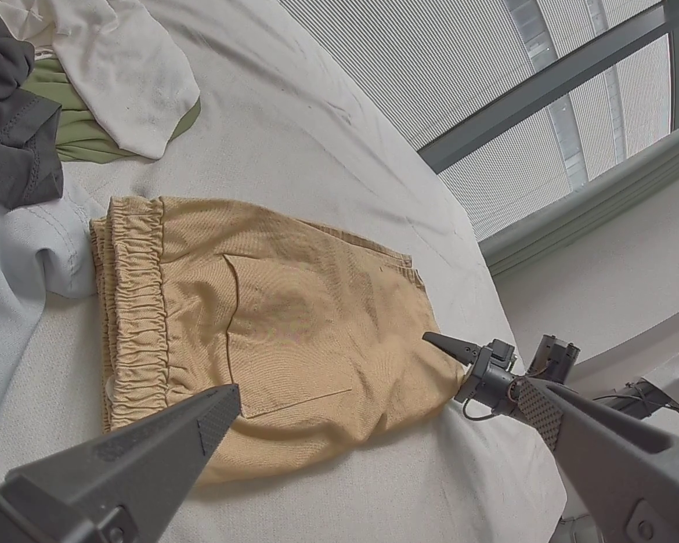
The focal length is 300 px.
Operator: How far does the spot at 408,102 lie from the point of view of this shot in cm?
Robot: 116.6 cm
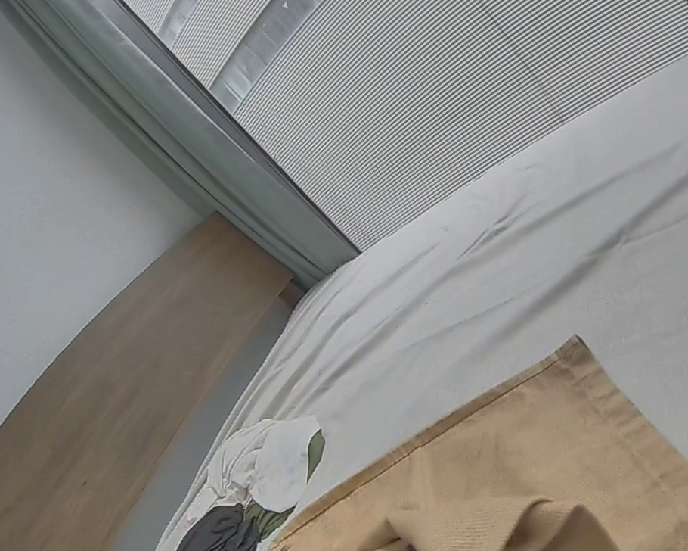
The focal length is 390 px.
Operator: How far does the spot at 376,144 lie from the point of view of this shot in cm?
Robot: 125.9 cm
